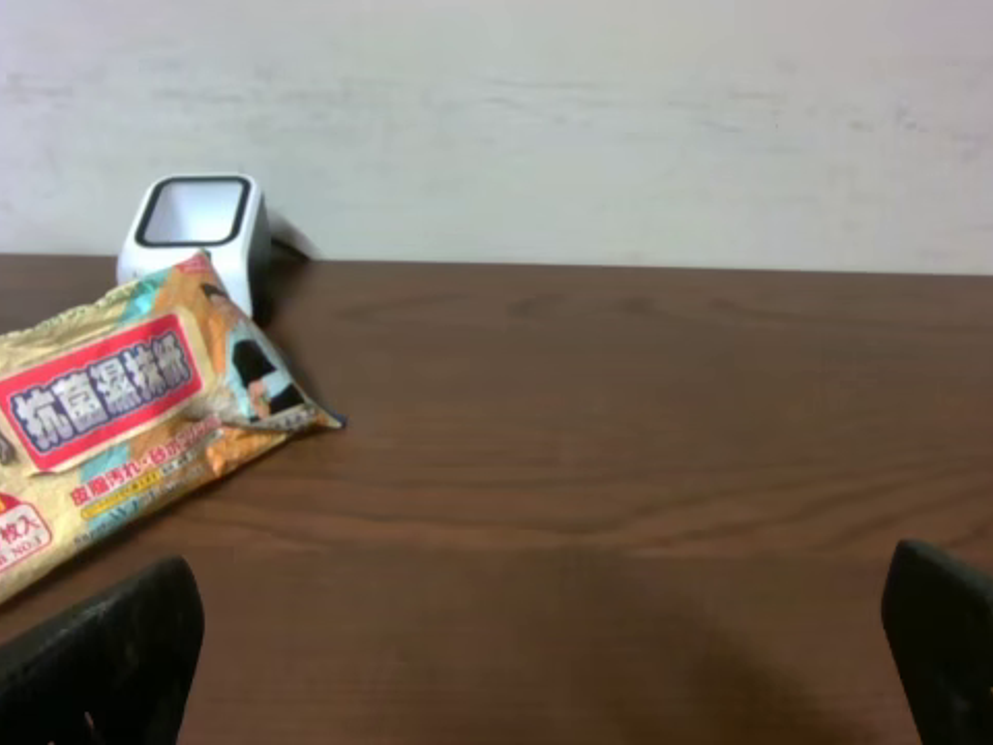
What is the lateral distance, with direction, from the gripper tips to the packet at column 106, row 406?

Left 20.1 cm.

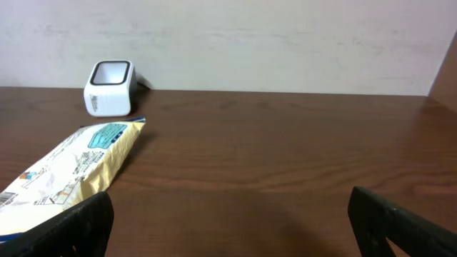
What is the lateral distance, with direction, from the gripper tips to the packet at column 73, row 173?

Left 19.3 cm.

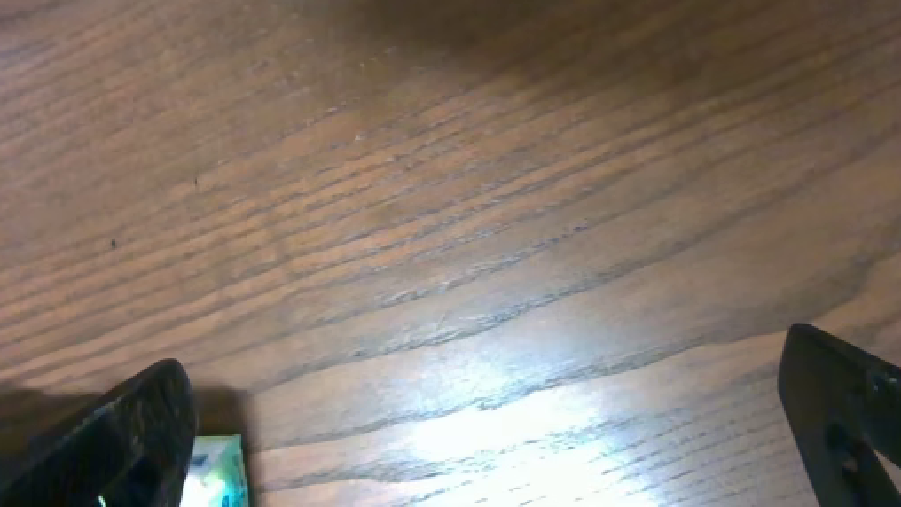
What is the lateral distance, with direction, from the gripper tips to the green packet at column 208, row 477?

Left 8.2 cm.

